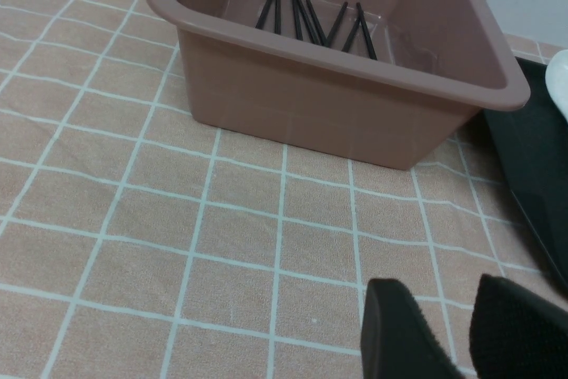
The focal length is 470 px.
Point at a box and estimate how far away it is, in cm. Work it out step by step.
Position in the image: (337, 105)
Edges: (187, 85), (527, 85)
Span in the image = 527 − 187 = 340 px
True span ≈ 22.7 cm
Distance = focal length × true span ÷ span in the image = 470 × 22.7 ÷ 340 = 31.4 cm
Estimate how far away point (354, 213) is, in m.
0.358
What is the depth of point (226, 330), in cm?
27.3
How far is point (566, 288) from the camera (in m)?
0.339
